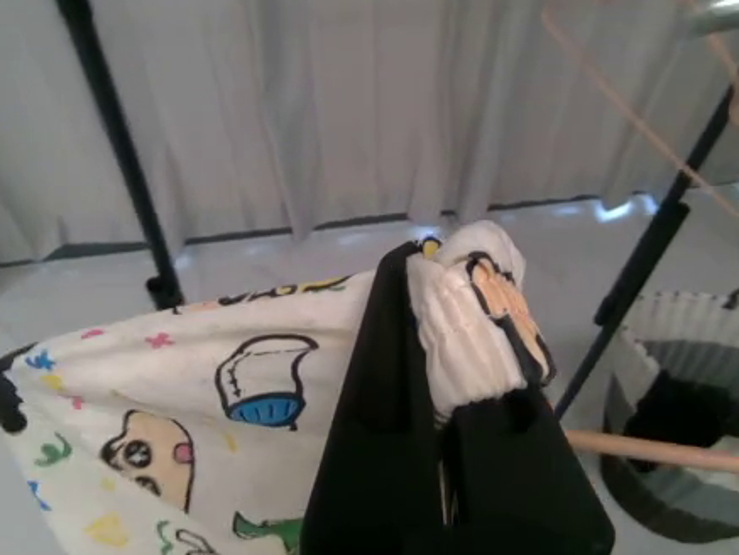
Please determine how far apart the surface at x=339, y=76 and the surface at x=9, y=540 are. Report lengths in feet. Round it. Leave out the unit.
4
Along the viewing direction, how far away is the surface at x=129, y=212? Report lengths in feet. Round it. Leave out the unit.
5
Say which is more distant from the camera: the surface at x=318, y=24 or the surface at x=660, y=164.
surface at x=660, y=164
Tell me the distance from the camera to the surface at x=9, y=540. Report lengths in feet. Round it. Leave out the unit.
4
what is distance of the surface at x=306, y=10 to the camera
Report lengths in feet. Round it. Leave out the unit.
4
What's the depth to the surface at x=339, y=76? Report lengths in feet. Round it. Leave out the unit.
5
What depth does the camera see the surface at x=22, y=241 at? Report lengths in feet. Round it. Leave out the unit.
5
Checking: how far is the surface at x=318, y=24 from the surface at x=660, y=164? Report lengths in feet. Round it. Leave out the unit.
4
